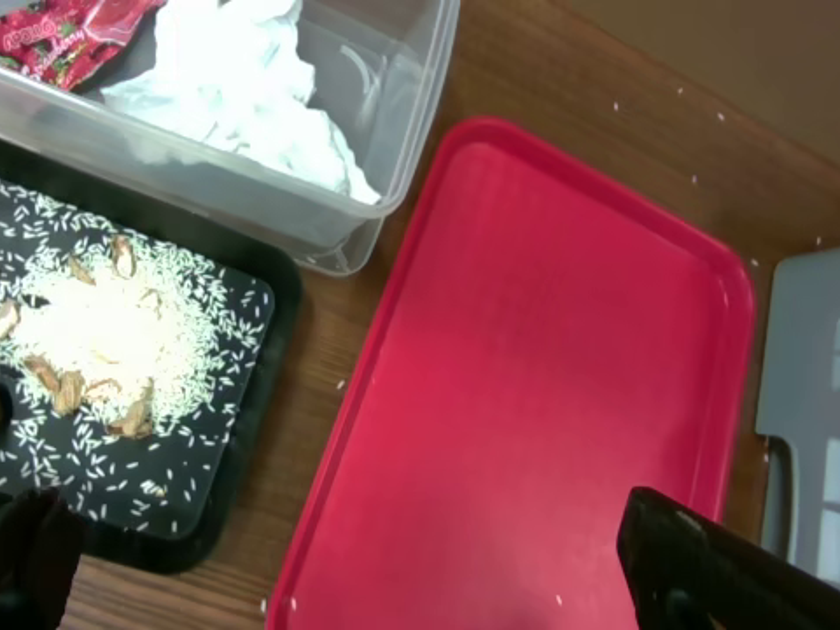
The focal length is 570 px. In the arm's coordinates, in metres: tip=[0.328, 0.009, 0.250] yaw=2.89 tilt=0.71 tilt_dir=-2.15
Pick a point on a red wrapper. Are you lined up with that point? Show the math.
Red wrapper: pixel (55, 37)
Going straight down, the gripper lands at: (232, 461)
Gap right in the image ≈ -0.122 m
Gap up in the image ≈ 0.256 m
Image right, in the arm's axes = (cos(yaw), sin(yaw)) = (cos(2.89), sin(2.89)) = (-0.969, 0.249)
Image up, in the arm's axes = (-sin(yaw), cos(yaw)) = (-0.249, -0.969)
Move = gap right * image right + gap up * image up = -0.122 * (-0.969, 0.249) + 0.256 * (-0.249, -0.969) = (0.054, -0.278) m
Target = tip + move = (0.328, 0.009) + (0.054, -0.278) = (0.382, -0.269) m
Distance to move = sqrt(0.054^2 + (-0.278)^2) = 0.283 m
Lined up (within 0.02 m)? 0.283 >= 0.02, so no
